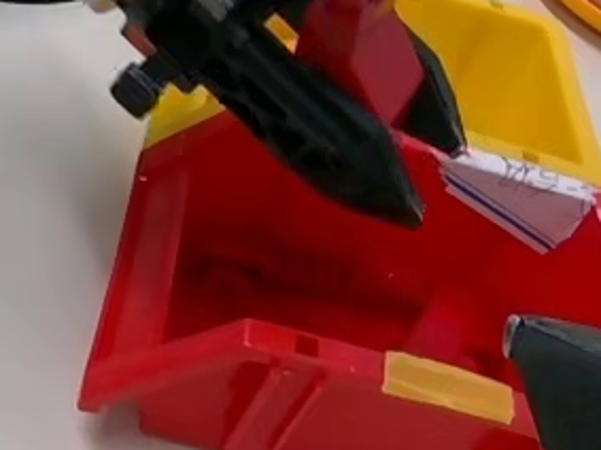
1. depth of the red block seen at (362, 24)
In cm, please.
22.1 cm
2. For this image, determine the depth of the spot at (211, 162). In cm, please.
30.6 cm
3. how far away is the spot at (30, 204) from the camera in this shot
In cm, please.
32.4 cm
4. How far does the camera sit from the spot at (449, 113) in cm?
27.9 cm
